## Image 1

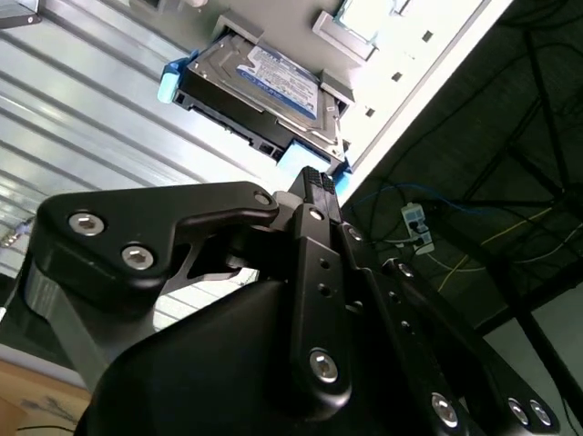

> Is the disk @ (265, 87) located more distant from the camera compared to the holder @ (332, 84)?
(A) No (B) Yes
A
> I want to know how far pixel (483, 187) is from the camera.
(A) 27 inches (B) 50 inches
B
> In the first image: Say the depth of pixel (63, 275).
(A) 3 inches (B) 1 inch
A
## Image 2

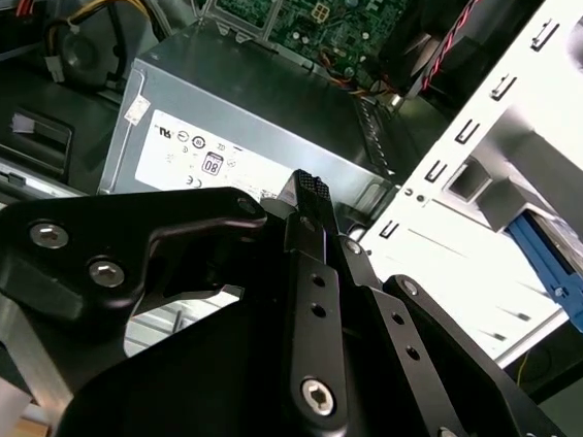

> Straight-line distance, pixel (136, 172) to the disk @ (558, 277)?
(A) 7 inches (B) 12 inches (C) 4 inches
B
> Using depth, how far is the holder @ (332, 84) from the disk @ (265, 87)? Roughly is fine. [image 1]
4 inches
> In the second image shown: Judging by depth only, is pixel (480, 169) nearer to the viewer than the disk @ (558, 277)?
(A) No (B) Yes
A
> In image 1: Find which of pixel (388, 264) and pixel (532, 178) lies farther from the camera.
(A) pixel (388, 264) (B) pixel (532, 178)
B
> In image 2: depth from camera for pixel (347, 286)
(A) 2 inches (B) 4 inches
B
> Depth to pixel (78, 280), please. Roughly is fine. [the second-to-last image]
3 inches
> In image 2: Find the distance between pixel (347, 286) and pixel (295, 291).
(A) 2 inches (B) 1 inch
B
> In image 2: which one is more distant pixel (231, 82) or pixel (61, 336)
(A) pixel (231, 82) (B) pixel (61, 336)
A
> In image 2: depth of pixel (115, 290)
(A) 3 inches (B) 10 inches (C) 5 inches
A
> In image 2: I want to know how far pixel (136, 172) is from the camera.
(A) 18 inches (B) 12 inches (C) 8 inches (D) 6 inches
C
